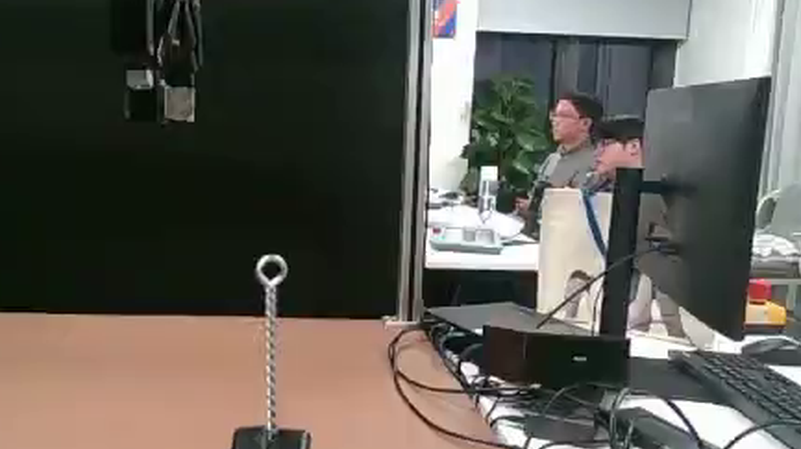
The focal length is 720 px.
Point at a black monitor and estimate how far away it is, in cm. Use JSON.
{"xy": [705, 128], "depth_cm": 98.4}
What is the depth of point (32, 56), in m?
1.28
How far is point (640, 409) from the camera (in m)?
0.92
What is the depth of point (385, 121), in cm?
131.0
